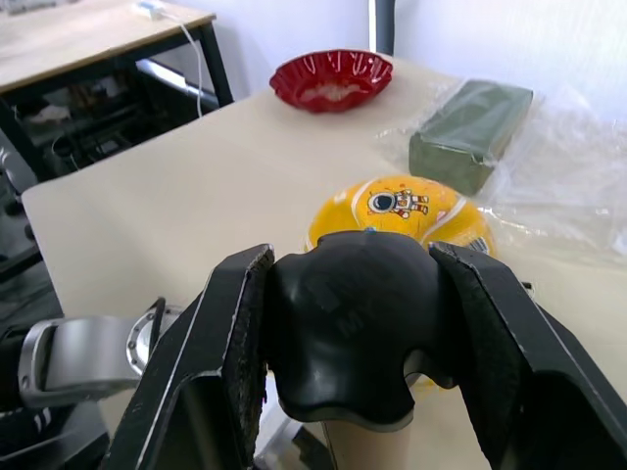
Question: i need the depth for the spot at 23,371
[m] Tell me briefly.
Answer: In this image, the depth of the spot at 23,371 is roughly 0.255 m.

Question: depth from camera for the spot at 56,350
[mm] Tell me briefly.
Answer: The spot at 56,350 has a depth from the camera of 268 mm.

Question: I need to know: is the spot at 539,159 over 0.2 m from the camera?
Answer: Yep.

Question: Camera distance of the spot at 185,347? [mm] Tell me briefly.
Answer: The estimated depth of the spot at 185,347 from the camera is 61 mm.

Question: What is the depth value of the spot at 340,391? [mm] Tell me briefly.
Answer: The range from the camera to the spot at 340,391 is 66 mm.

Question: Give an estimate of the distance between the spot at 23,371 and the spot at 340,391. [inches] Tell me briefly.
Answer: Taking depth into account, the spot at 23,371 and the spot at 340,391 are 11.1 in apart.

